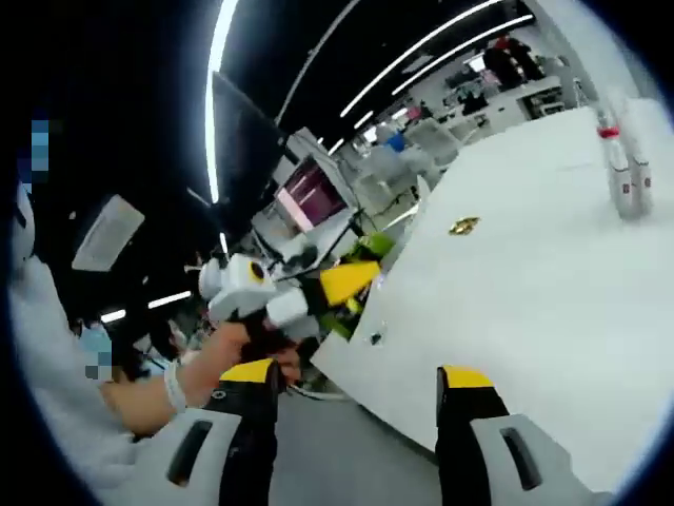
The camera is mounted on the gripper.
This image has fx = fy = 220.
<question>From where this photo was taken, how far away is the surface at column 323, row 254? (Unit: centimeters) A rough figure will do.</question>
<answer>61 centimeters</answer>
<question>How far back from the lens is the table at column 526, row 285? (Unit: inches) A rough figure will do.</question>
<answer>9 inches</answer>
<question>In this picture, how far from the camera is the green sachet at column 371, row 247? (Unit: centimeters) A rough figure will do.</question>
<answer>18 centimeters</answer>
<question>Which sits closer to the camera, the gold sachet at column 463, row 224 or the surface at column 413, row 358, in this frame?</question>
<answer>The surface at column 413, row 358</answer>
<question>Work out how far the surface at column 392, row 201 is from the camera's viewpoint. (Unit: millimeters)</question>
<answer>3046 millimeters</answer>
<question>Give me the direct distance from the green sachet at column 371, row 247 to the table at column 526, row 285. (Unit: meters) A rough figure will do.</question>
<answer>0.23 meters</answer>
